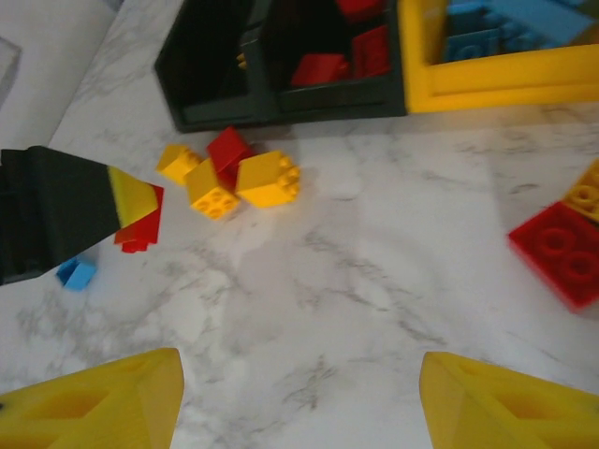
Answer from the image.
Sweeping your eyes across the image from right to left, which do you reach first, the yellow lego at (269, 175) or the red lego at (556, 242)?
the red lego
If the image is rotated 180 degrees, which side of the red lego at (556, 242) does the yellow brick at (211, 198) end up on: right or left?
right
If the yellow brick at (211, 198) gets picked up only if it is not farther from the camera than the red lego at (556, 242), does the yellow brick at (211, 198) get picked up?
no
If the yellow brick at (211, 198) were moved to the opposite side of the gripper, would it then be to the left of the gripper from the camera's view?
no
